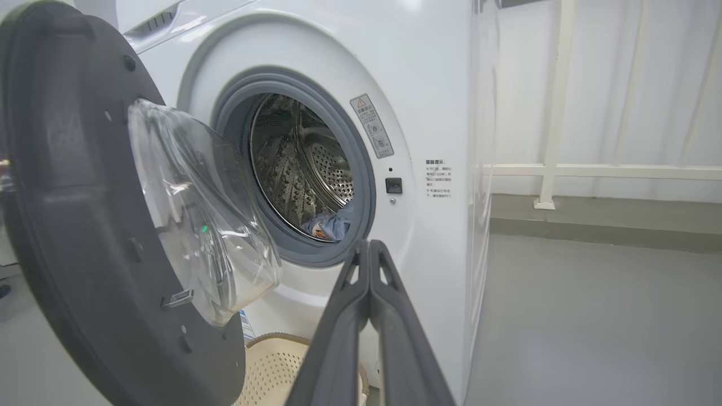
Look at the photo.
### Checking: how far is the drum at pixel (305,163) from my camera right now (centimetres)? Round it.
74

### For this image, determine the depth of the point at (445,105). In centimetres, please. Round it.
28

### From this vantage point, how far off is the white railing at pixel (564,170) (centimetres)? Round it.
90

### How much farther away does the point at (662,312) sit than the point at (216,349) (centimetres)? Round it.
38

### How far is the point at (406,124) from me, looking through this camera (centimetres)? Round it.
30

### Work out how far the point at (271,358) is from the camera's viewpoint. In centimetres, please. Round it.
56

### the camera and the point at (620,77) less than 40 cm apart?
no

